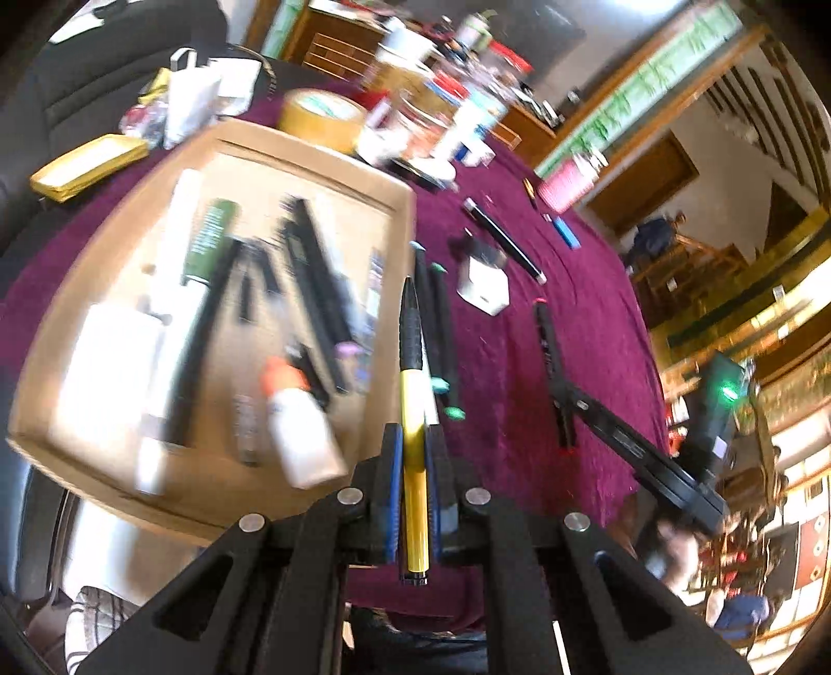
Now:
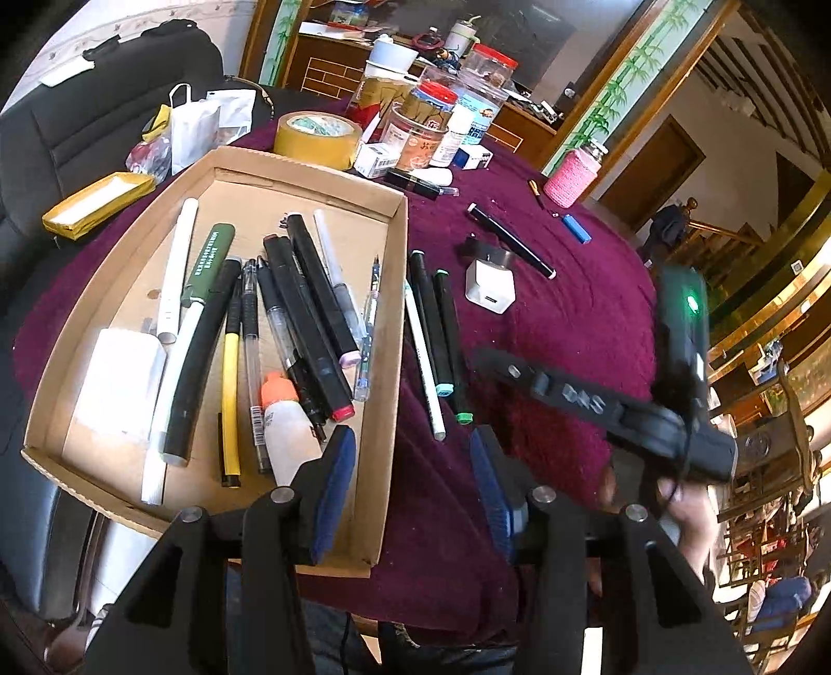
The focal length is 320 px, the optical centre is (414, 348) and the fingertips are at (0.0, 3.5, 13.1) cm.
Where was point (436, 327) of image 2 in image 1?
[431, 322]
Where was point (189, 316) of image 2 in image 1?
[187, 296]
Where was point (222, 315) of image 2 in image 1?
[219, 297]
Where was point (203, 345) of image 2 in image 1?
[203, 328]
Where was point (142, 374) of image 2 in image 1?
[139, 355]
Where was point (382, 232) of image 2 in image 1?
[384, 223]
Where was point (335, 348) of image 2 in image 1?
[333, 338]
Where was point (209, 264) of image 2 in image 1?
[208, 241]
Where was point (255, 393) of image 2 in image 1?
[253, 380]
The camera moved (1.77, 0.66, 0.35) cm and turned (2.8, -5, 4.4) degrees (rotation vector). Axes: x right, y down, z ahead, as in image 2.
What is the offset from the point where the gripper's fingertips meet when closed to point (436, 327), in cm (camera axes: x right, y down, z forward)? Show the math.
Same point in image 1: (431, 322)
Lens distortion: small
Without the rotation = (431, 322) rotated by (-2.8, 5, -4.4) degrees = (458, 335)
Disparity in x = 458 - 436 = 22 px
Pixels from centre = 458 - 414 = 44 px
Depth = (focal length · move right - pixels from centre · move ahead) / disparity = (320 · 1.77 - 44 · 0.35) / 22 = (566.4 - 15.4) / 22 = 551 / 22 = 25.0 cm
Right of the camera = (x - centre x) · depth / focal length = (436 - 414) · 25.0 / 320 = 1.7 cm
Down from the camera = (y - centre y) · depth / focal length = (327 - 348) · 25.0 / 320 = -1.6 cm
From the fingertips = (right, down, depth) - fingertips = (1.7, -1.6, 25.0) - (0.0, 3.5, 13.1) = (1.7, -5.1, 11.9) cm
Between the fingers? no
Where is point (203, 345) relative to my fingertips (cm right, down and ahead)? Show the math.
Same point in image 1: (203, 328)
Lens distortion: large, but it mostly cancels out here
Without the rotation = (203, 328) rotated by (-2.8, 5, -4.4) degrees = (241, 359)
Disparity in x = 241 - 203 = 38 px
Pixels from centre = 241 - 414 = -173 px
Depth = (focal length · move right - pixels from centre · move ahead) / disparity = (320 · 1.77 - (-173) · 0.35) / 38 = (566.4 - (-60.55)) / 38 = 626.95 / 38 = 16.5 cm
Right of the camera ≈ -12.9 cm
Down from the camera ≈ -0.2 cm
From the fingertips = (right, down, depth) - fingertips = (-12.9, -0.2, 16.5) - (0.0, 3.5, 13.1) = (-12.9, -3.7, 3.4) cm
Between the fingers? no
